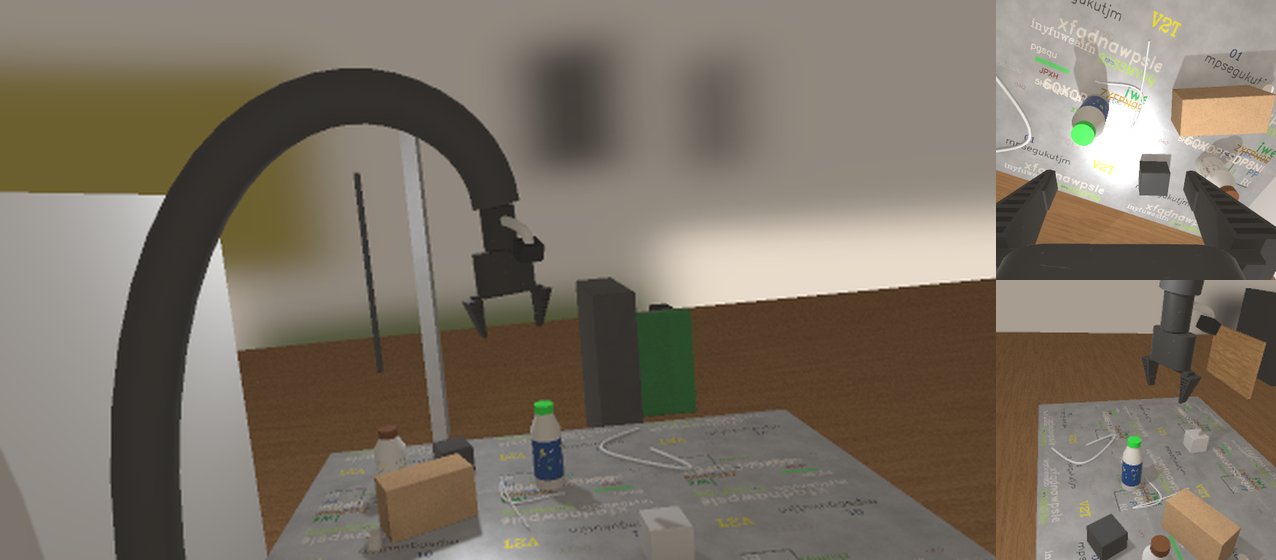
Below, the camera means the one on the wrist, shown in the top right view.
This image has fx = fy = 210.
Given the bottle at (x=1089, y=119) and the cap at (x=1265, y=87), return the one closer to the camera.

The bottle.

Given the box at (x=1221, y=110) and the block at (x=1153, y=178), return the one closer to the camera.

The box.

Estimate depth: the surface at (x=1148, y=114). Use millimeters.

385 mm.

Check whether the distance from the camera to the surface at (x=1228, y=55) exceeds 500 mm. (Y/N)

N.

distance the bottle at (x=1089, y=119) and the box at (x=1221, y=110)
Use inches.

7.5 in.

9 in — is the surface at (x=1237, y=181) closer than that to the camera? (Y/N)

N.

